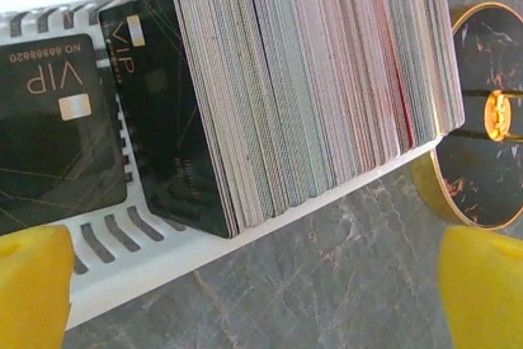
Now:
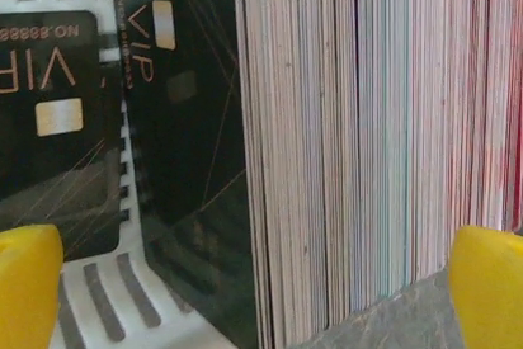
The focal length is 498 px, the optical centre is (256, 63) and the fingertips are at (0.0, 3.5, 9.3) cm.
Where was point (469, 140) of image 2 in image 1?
[356, 81]
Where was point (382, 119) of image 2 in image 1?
[286, 70]
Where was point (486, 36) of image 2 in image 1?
[354, 10]
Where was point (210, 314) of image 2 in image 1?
[197, 224]
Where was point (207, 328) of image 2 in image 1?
[197, 233]
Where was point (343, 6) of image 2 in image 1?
[244, 0]
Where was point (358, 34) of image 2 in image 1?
[257, 16]
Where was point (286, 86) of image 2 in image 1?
[215, 52]
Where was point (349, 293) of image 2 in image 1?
[286, 189]
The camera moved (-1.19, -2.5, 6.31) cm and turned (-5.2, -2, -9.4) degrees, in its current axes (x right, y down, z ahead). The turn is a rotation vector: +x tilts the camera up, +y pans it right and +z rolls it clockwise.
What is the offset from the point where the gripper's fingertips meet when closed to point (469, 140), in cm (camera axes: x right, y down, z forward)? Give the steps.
In image 1: (356, 81)
Lens distortion: small
Corrected for the turn = (356, 81) rotated by (5.2, 2, 9.4) degrees = (373, 54)
Parallax in x = 373 - 469 = -96 px
Pixels from centre = 373 - 256 = 117 px
Depth = (focal length · move right - pixels from centre · move ahead) / parallax = (498 · (-1.19) - 117 · 6.31) / (-96) = (-592.62 - 738.27) / (-96) = -1330.89 / (-96) = 13.9 cm
Right of the camera = (x - centre x) · depth / focal length = (469 - 256) · 13.9 / 498 = 5.9 cm
Down from the camera = (y - centre y) · depth / focal length = (140 - 63) · 13.9 / 498 = 2.1 cm
From the fingertips = (right, down, depth) - fingertips = (5.9, 2.1, 13.9) - (0.0, 3.5, 9.3) = (5.9, -1.4, 4.6) cm
Would the fingertips close on that exact spot? no
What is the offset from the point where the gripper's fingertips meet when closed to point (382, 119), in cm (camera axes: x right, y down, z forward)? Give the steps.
In image 1: (286, 70)
Lens distortion: small
Corrected for the turn = (286, 70) rotated by (5.2, 2, 9.4) degrees = (306, 31)
Parallax in y = 31 - 119 = -88 px
Pixels from centre = 31 - 63 = -32 px
Depth = (focal length · move down - pixels from centre · move ahead) / parallax = (498 · (-2.5) - (-32) · 6.31) / (-88) = (-1245 - (-201.92)) / (-88) = -1043.08 / (-88) = 11.9 cm
Right of the camera = (x - centre x) · depth / focal length = (382 - 256) · 11.9 / 498 = 3.0 cm
Down from the camera = (y - centre y) · depth / focal length = (119 - 63) · 11.9 / 498 = 1.3 cm
From the fingertips = (right, down, depth) - fingertips = (3.0, 1.3, 11.9) - (0.0, 3.5, 9.3) = (3.0, -2.2, 2.6) cm
Would the fingertips close on that exact spot? no
